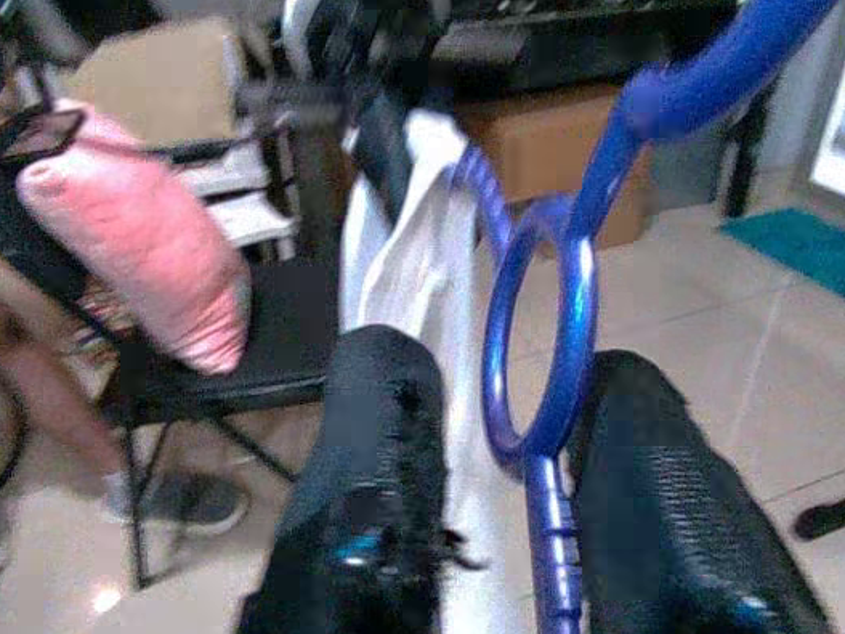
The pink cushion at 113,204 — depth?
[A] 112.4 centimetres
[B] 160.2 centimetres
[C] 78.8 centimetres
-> [C] 78.8 centimetres
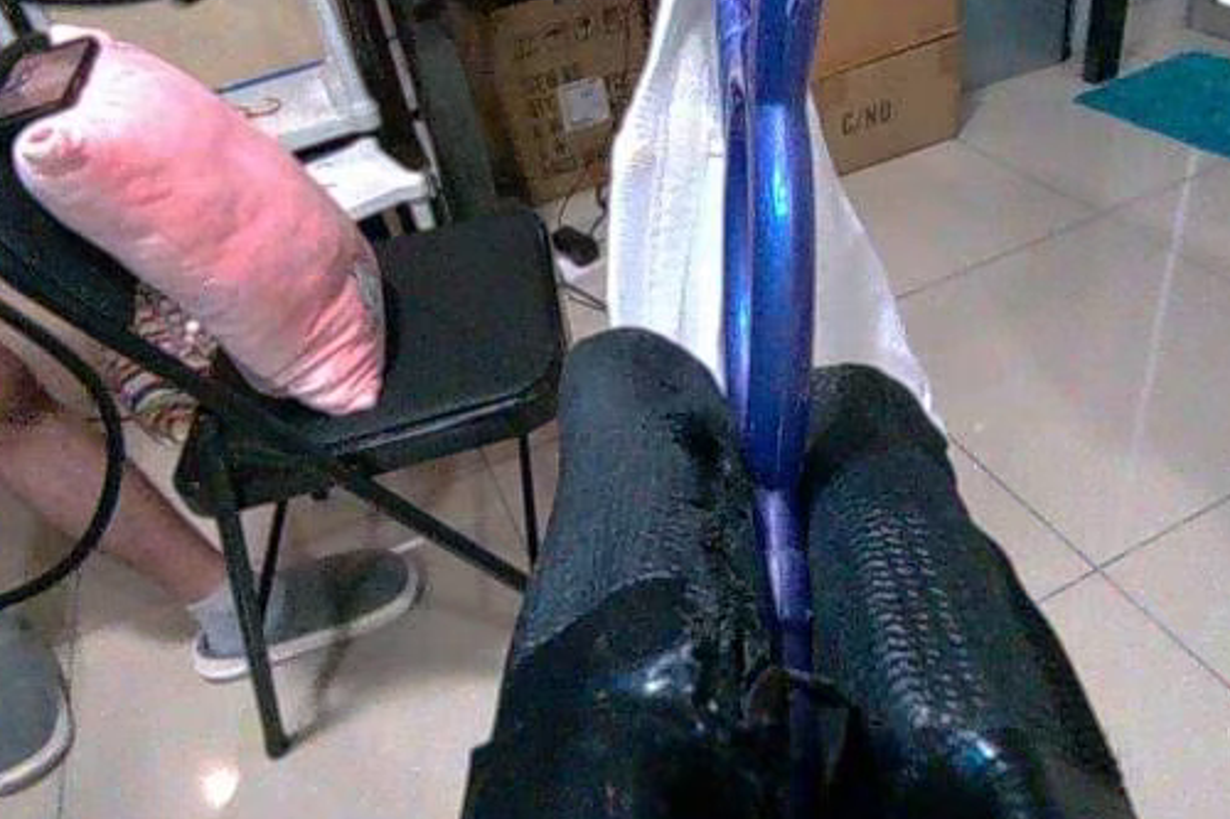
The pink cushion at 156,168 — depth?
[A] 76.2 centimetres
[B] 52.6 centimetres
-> [A] 76.2 centimetres
